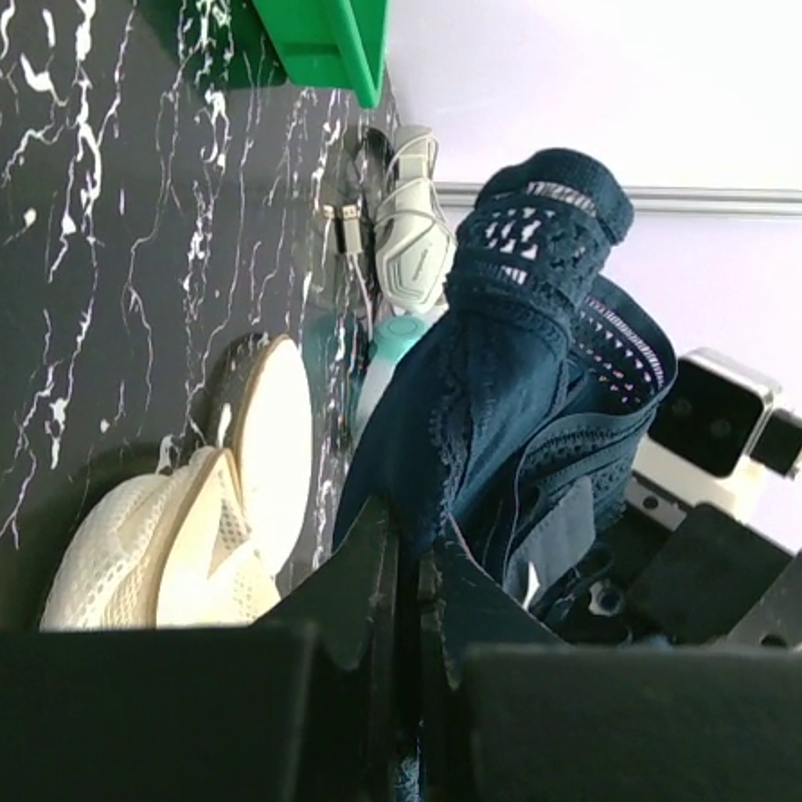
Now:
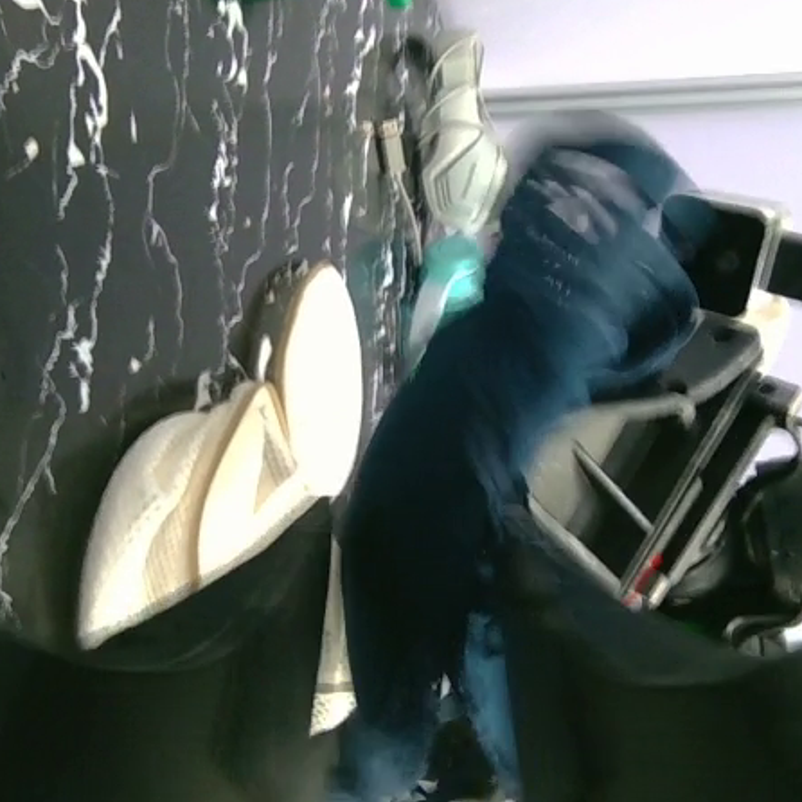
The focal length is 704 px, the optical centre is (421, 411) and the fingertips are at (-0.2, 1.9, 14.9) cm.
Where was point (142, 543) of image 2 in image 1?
[101, 604]
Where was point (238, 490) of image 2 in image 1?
[194, 556]
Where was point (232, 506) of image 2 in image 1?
[188, 572]
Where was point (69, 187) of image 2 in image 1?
[60, 254]
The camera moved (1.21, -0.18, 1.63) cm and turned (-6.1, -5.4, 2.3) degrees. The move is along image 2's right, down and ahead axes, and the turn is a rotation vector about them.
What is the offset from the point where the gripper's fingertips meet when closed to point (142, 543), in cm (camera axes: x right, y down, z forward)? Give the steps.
Match in image 1: (101, 604)
Lens distortion: small
Corrected for the turn = (101, 604) rotated by (6.1, 5.4, -2.3) degrees = (190, 531)
Shift in x = 190 - 142 = 48 px
Pixels from centre = 190 - 421 = -231 px
Depth = (focal length * move right - pixels from centre * move ahead) / shift = (704 * 1.21 - (-231) * 1.63) / 48 = (851.84 - (-376.53)) / 48 = 1228.37 / 48 = 25.6 cm
Right of the camera = (x - centre x) * depth / focal length = (142 - 421) * 25.6 / 704 = -10.1 cm
Down from the camera = (y - centre y) * depth / focal length = (543 - 411) * 25.6 / 704 = 4.8 cm
Offset = (right, down, depth) - fingertips = (-10.1, 4.8, 25.6) - (-0.2, 1.9, 14.9) = (-9.9, 2.9, 10.7) cm
Between the fingers? no
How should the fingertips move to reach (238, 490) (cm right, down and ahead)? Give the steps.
Match in image 1: (194, 556)
Lens distortion: small
Corrected for the turn = (194, 556) rotated by (6.1, 5.4, -2.3) degrees = (273, 484)
Shift in x = 273 - 238 = 35 px
Pixels from centre = 273 - 421 = -148 px
Depth = (focal length * move right - pixels from centre * move ahead) / shift = (704 * 1.21 - (-148) * 1.63) / 35 = (851.84 - (-241.24)) / 35 = 1093.08 / 35 = 31.2 cm
Right of the camera = (x - centre x) * depth / focal length = (238 - 421) * 31.2 / 704 = -8.1 cm
Down from the camera = (y - centre y) * depth / focal length = (490 - 411) * 31.2 / 704 = 3.5 cm
Offset = (right, down, depth) - fingertips = (-8.1, 3.5, 31.2) - (-0.2, 1.9, 14.9) = (-7.9, 1.6, 16.3) cm
Between the fingers? no
